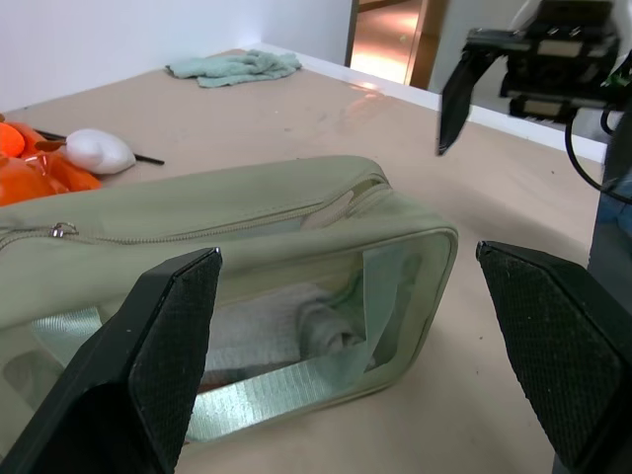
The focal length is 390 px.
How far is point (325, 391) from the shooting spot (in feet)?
0.752

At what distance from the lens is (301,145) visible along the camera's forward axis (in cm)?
55.7

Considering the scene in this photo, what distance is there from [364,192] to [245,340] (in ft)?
0.396

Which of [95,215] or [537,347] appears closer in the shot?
[537,347]

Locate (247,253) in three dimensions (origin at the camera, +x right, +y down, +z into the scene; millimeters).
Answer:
(-32, 7, 173)

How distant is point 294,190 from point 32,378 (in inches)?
5.88

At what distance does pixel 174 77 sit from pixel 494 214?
23.75 inches

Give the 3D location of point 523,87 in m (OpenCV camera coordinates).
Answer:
(0.124, -0.091, 0.233)

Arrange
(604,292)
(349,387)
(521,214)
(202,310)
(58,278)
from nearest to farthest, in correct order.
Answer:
(604,292), (202,310), (58,278), (349,387), (521,214)

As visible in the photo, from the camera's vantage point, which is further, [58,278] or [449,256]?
[449,256]

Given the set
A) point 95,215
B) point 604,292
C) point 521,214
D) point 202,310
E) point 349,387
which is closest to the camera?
point 604,292

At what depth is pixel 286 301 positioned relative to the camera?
26.8cm

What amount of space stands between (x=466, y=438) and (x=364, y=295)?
13.2 centimetres

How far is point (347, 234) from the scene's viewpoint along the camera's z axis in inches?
7.35

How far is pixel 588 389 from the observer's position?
6.3cm

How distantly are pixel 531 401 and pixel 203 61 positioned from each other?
808mm

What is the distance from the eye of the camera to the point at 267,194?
21.1 cm

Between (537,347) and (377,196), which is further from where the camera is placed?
(377,196)

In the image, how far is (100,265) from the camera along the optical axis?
155 millimetres

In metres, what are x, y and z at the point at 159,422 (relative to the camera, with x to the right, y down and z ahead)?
(-0.027, 0.031, 0.064)

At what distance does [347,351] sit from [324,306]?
0.133ft

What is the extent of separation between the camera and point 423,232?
0.645 ft

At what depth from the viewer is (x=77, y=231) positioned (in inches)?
6.81
